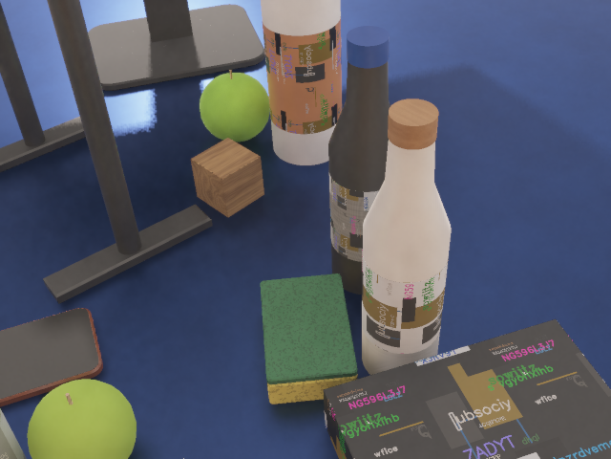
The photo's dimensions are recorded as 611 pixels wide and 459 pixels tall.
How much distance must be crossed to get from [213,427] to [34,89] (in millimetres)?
566

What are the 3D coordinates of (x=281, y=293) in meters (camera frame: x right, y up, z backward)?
(-0.020, -0.052, -0.628)

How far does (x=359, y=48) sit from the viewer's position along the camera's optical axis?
20.66 inches

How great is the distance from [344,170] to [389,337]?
0.130m

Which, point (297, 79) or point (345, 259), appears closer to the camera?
point (345, 259)

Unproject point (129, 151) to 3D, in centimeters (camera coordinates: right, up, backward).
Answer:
(-19.4, 8.6, -84.1)

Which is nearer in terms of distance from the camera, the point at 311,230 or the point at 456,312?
the point at 456,312

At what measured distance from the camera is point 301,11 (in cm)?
69.2

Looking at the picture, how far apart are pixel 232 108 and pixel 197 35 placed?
26.5 cm

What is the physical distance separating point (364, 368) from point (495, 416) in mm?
123

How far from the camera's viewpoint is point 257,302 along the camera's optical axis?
0.663 metres

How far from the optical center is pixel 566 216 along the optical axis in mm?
729

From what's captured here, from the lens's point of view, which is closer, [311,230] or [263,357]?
[263,357]

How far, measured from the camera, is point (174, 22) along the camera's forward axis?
0.997 meters

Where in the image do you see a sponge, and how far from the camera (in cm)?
(305,338), 59.1 cm

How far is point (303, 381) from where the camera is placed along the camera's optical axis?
1.856ft

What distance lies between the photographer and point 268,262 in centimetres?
70.0

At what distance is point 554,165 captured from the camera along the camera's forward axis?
788 mm
